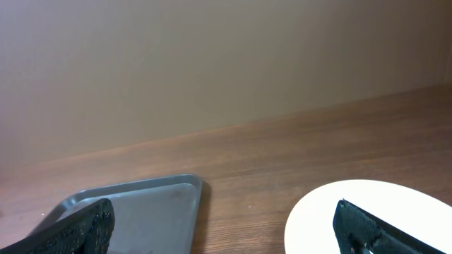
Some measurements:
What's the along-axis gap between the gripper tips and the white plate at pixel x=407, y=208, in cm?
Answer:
Around 12.6cm to go.
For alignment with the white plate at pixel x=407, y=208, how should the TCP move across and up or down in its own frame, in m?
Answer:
Move the gripper 0.208m to the right and 0.122m down.
